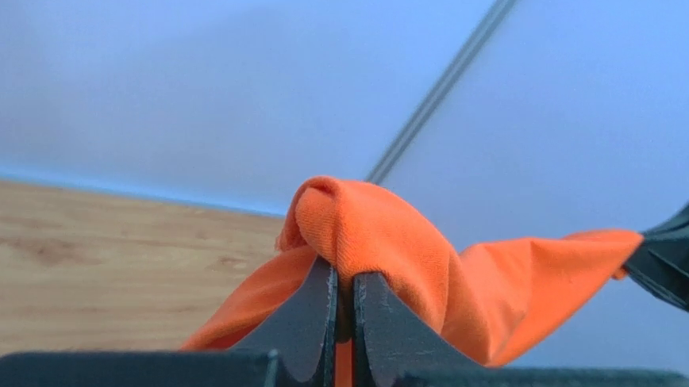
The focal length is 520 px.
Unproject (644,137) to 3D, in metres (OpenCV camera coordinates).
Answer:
(0.583, -0.109, 0.987)

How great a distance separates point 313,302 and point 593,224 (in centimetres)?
109.0

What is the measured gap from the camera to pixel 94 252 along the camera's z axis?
788 millimetres

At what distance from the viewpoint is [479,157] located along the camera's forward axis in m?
1.180

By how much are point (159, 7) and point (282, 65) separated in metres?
0.249

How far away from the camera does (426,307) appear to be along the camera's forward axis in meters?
0.129

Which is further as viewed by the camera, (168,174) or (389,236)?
(168,174)

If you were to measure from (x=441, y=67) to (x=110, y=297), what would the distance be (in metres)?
0.834

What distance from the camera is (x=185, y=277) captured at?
85.6 cm

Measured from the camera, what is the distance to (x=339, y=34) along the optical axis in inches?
38.27

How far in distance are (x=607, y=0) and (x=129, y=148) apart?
962 mm

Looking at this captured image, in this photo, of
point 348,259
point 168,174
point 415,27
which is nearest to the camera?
point 348,259

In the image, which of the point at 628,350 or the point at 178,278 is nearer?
the point at 178,278

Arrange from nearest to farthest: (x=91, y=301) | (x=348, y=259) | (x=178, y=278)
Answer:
(x=348, y=259), (x=91, y=301), (x=178, y=278)

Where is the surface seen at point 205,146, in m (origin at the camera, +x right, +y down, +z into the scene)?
(-0.266, -0.090, 0.984)

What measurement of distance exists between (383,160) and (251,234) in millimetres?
404

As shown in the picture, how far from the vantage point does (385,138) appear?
123.9cm

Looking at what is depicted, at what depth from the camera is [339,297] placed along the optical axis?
0.328 ft

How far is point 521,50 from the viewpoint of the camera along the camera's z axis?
1116mm

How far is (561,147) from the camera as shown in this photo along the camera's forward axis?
1076 mm

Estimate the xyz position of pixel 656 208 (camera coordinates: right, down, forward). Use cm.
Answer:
(60.1, 3.0, 98.3)

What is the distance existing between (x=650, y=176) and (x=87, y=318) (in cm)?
100.4

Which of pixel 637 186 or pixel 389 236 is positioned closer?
pixel 389 236
